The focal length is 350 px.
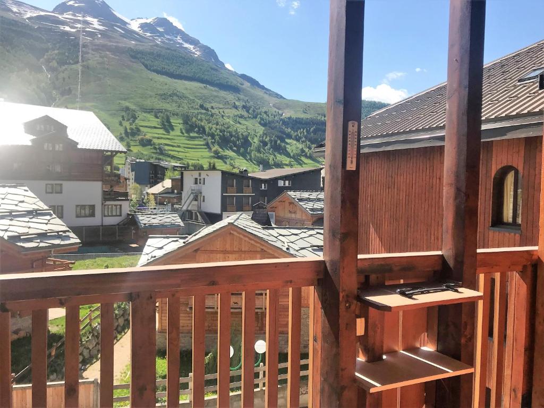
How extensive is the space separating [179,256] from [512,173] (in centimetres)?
585

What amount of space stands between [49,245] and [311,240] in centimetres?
524

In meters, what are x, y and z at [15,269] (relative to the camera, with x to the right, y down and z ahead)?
(-4.30, 1.09, 5.90)

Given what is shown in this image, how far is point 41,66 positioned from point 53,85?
129cm

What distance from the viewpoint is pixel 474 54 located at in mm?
1386

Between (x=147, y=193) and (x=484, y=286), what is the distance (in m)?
34.1

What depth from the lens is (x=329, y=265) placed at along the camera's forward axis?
3.92ft

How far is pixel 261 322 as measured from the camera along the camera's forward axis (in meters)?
8.01

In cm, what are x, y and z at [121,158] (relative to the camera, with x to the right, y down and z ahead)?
(-1150, -351, 2692)

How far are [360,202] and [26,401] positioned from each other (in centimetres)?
597

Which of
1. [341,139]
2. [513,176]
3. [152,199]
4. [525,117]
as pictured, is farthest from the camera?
[152,199]

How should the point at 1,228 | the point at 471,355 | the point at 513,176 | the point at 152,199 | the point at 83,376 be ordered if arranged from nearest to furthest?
the point at 471,355
the point at 513,176
the point at 1,228
the point at 83,376
the point at 152,199

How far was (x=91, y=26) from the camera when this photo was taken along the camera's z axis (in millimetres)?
14516

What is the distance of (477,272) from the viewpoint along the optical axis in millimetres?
1539

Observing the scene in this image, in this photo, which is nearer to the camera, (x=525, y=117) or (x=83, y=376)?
(x=525, y=117)

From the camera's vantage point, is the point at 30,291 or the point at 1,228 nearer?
the point at 30,291

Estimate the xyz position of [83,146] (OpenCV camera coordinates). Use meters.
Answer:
(-9.28, -2.84, 17.38)

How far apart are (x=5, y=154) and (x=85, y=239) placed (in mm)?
5456

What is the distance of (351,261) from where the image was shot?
118cm

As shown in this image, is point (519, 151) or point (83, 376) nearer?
point (519, 151)

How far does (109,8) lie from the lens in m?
12.9

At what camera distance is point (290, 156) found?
55125mm

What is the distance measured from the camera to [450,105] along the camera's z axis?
146cm
